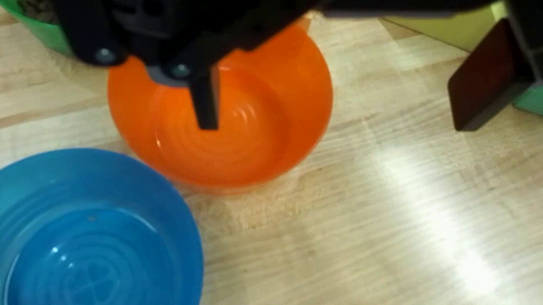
1. What's the distance between the spot at (194,162) and the orange bowl near (248,132)?
2.1 in.
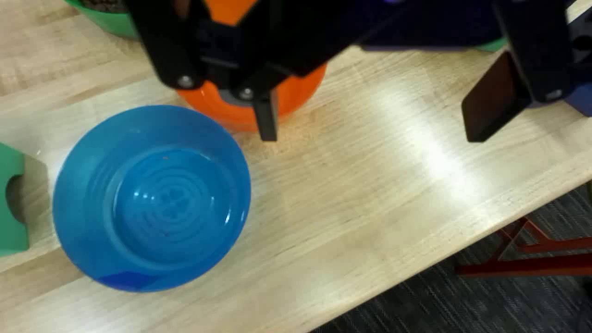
2. What's the distance between the spot at (133,48) and the spot at (49,181)?
6.7 in.
